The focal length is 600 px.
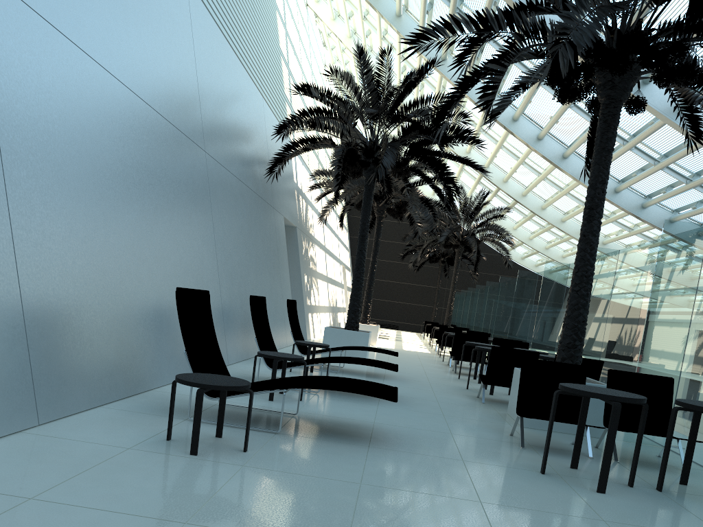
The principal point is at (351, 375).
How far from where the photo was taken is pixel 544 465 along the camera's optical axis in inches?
199

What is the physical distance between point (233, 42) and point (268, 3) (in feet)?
17.5

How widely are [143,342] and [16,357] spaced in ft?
7.01

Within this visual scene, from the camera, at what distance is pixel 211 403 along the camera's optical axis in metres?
6.23

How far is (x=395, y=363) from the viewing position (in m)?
13.9

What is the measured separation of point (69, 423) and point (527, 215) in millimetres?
26199

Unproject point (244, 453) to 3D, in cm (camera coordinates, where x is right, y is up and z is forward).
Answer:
(-80, -59, 448)

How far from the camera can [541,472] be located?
5.08 m

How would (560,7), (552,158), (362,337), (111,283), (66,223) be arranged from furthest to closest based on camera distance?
(552,158), (362,337), (560,7), (111,283), (66,223)

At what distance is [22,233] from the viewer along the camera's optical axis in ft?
14.6

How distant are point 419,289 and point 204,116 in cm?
2922

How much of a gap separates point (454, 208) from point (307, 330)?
11.0m

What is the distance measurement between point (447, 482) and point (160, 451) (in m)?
2.09

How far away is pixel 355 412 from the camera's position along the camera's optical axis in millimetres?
6783

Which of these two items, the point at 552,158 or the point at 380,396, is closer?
the point at 380,396

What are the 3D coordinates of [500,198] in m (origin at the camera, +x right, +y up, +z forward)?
(6.85, 8.12, 27.57)

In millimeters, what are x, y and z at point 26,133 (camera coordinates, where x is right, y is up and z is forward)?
(-2501, 1858, 4604)

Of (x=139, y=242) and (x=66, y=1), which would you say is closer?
(x=66, y=1)

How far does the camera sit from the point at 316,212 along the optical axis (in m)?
22.0

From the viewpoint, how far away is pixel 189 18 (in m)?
8.85

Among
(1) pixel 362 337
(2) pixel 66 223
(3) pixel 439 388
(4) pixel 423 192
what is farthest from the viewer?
(4) pixel 423 192

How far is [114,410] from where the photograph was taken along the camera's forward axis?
5.30 metres

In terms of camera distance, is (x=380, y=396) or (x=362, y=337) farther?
(x=362, y=337)
